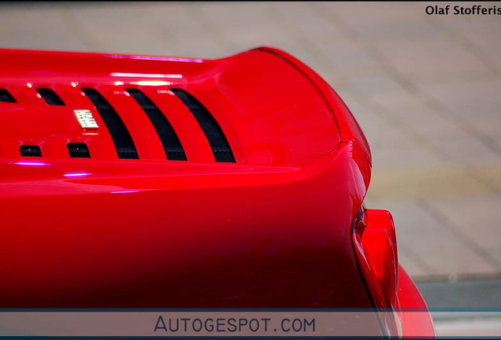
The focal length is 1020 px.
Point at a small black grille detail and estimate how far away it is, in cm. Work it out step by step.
Position in the image: (208, 127)
Opposite edges: (180, 89), (231, 162)
Size in the image = √((231 − 180)² + (162 − 89)²) = 89 px
Actual size ≈ 17.6 cm
Distance = focal length × actual size / size in the image = 1020 × 17.6 / 89 = 201.7 cm
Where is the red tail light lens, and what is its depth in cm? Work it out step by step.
Position in the image: (377, 255)
Opposite edges: (372, 209), (384, 307)
Size in the image = √((384 − 372)² + (307 − 209)²) = 99 px
Actual size ≈ 17.6 cm
Distance = focal length × actual size / size in the image = 1020 × 17.6 / 99 = 181.3 cm
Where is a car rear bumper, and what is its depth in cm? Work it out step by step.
Position in the image: (412, 309)
Opposite edges: (399, 266), (421, 337)
Size in the image = √((421 − 399)² + (337 − 266)²) = 74 px
Actual size ≈ 14.5 cm
Distance = focal length × actual size / size in the image = 1020 × 14.5 / 74 = 199.9 cm
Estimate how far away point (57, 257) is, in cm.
165.2
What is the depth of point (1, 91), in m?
2.058
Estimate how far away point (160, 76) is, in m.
2.190
